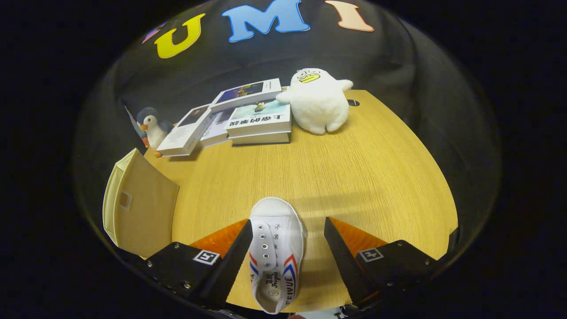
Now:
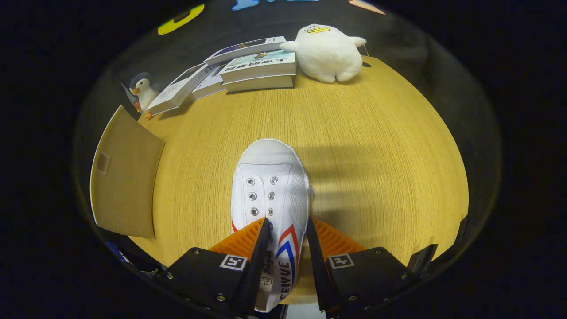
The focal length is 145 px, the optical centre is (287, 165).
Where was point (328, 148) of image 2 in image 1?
[318, 199]
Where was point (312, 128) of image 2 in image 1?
[305, 183]
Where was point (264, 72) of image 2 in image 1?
[263, 129]
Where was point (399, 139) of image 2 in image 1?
[379, 182]
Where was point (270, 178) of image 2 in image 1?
[275, 225]
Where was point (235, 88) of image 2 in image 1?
[239, 141]
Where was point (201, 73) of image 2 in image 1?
[206, 119]
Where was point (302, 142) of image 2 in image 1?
[298, 196]
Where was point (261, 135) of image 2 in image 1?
[265, 190]
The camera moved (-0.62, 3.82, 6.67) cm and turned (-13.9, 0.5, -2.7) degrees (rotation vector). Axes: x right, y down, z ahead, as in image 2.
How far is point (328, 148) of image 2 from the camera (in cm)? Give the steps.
In image 1: (318, 199)
Lens distortion: too large to triangulate
Depth by eye ~ 20.2 cm
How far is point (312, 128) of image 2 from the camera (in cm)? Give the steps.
In image 1: (305, 183)
Lens distortion: too large to triangulate
Depth by eye ~ 21.9 cm
